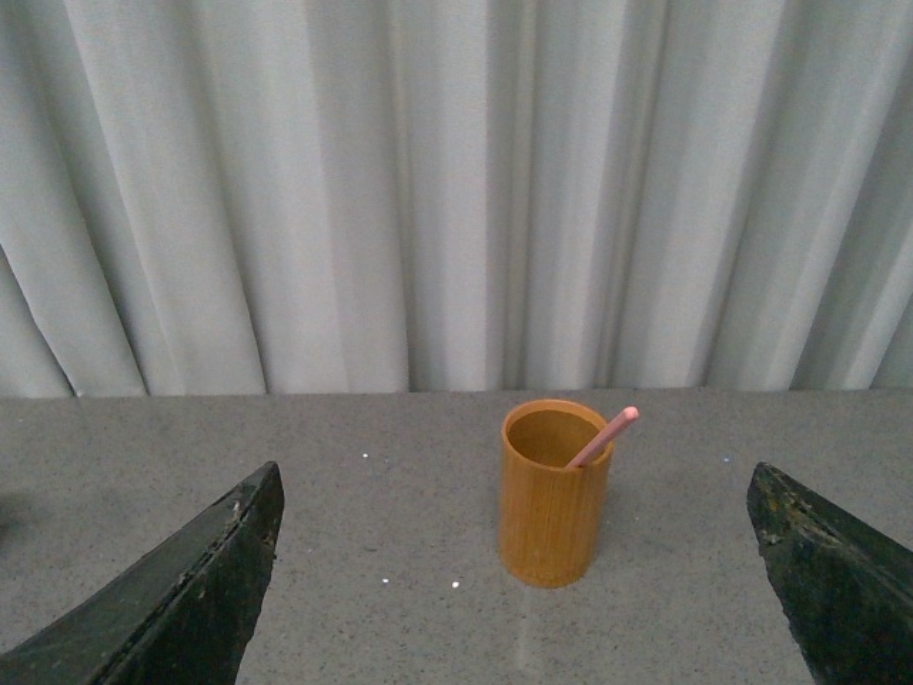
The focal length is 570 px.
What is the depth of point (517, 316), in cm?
68.7
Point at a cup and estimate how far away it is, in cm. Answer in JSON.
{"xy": [549, 503], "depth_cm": 39.9}
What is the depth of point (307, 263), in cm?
59.3
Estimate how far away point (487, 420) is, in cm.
63.5
